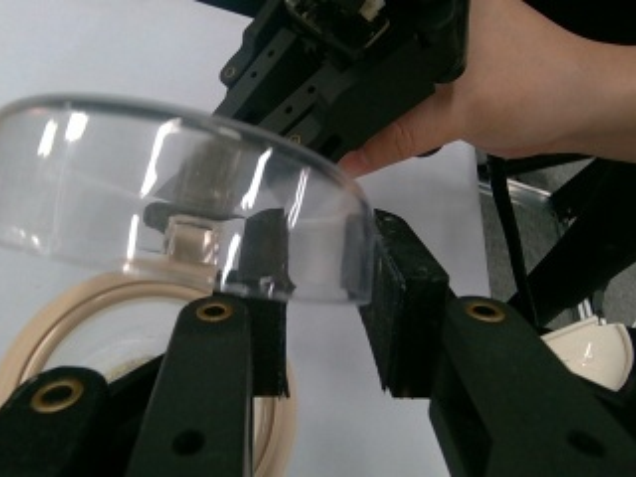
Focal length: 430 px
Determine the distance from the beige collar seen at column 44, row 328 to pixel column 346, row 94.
0.107 m
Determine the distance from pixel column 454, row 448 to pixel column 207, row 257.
0.048 m
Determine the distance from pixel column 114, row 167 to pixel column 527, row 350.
0.068 m
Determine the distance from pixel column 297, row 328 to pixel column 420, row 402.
0.076 m
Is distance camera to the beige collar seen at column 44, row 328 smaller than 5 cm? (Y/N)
N
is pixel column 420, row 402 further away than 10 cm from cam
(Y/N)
Y
